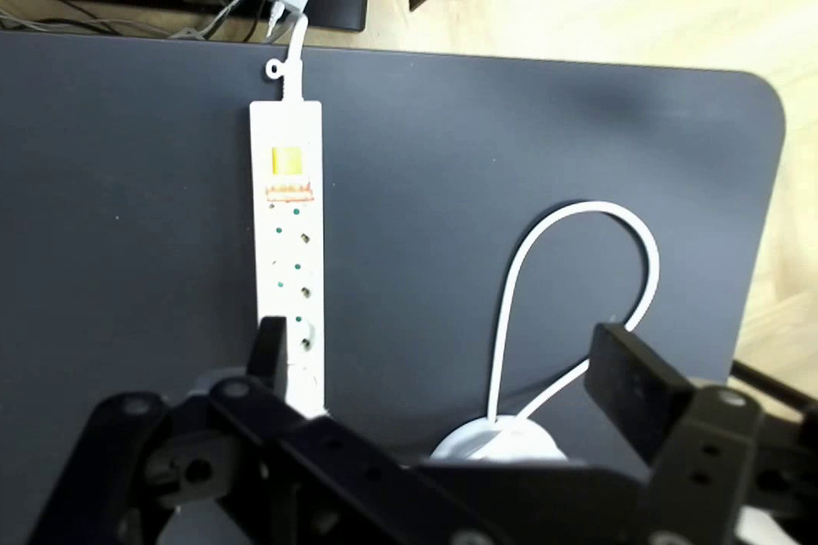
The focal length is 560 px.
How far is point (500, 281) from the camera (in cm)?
47.9
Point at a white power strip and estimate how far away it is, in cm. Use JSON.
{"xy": [290, 258], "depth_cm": 42.6}
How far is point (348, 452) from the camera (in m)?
0.090
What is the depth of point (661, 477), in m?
0.085
